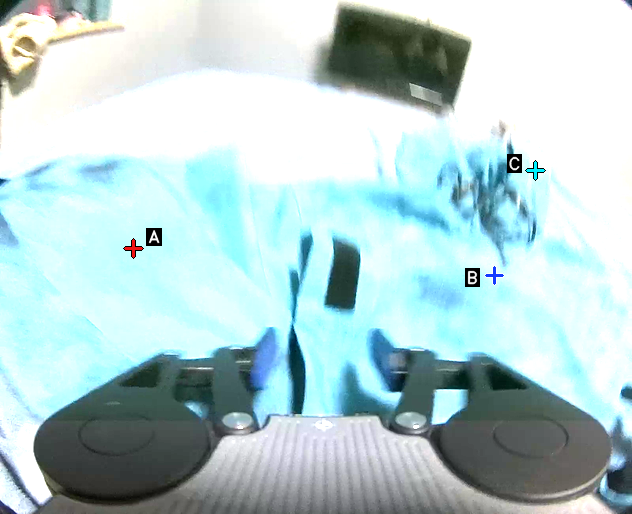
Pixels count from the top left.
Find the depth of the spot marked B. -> 30.6 cm
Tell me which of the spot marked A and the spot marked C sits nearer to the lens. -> The spot marked A
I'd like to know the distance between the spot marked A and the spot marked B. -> 35.8 cm
